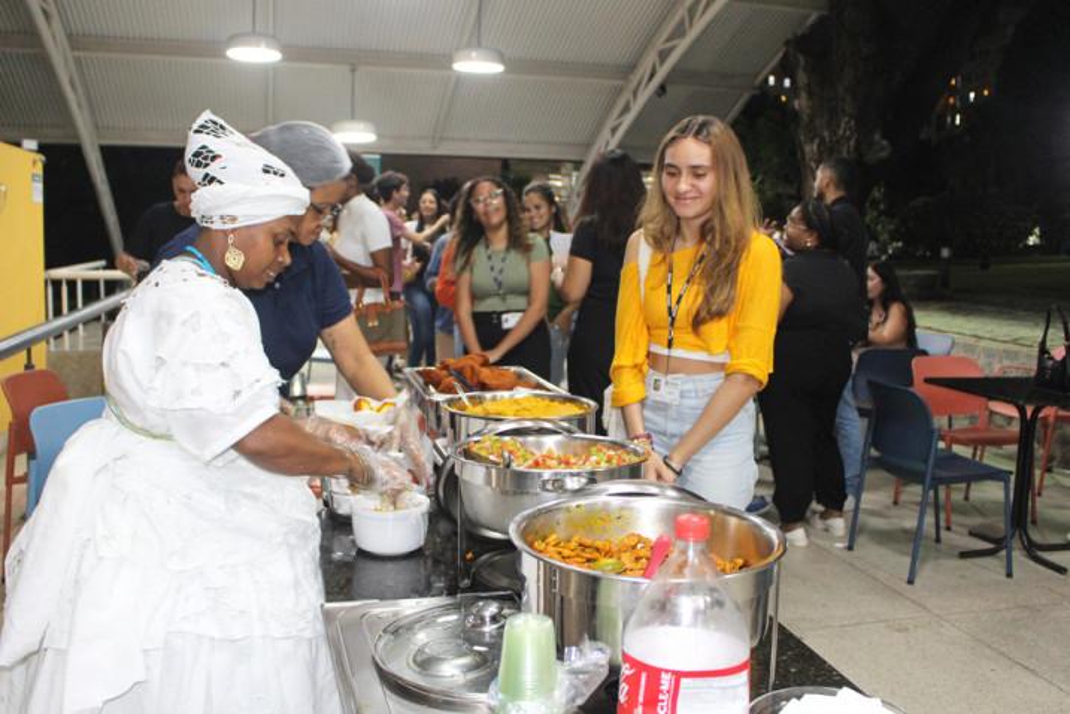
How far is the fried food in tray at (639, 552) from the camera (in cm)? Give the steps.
Opposite edges: (547, 558), (743, 558)
True span ~ 27.9 cm
Span in the image = 743 - 547 = 196 px
Focal length ~ 960 px
Distance = focal length * true span / span in the image = 960 * 27.9 / 196 = 136.7 cm
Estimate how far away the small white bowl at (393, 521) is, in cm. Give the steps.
Opposite edges: (351, 522), (429, 522)
True span ~ 15.1 cm
Span in the image = 429 - 351 = 78 px
Distance = focal length * true span / span in the image = 960 * 15.1 / 78 = 185.8 cm
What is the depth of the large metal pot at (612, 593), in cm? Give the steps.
Opposite edges: (510, 540), (784, 540)
True span ~ 37.0 cm
Span in the image = 784 - 510 = 274 px
Distance = focal length * true span / span in the image = 960 * 37.0 / 274 = 129.6 cm
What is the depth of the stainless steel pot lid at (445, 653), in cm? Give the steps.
Opposite edges: (372, 652), (500, 652)
True span ~ 18.0 cm
Span in the image = 500 - 372 = 128 px
Distance = focal length * true span / span in the image = 960 * 18.0 / 128 = 135.0 cm
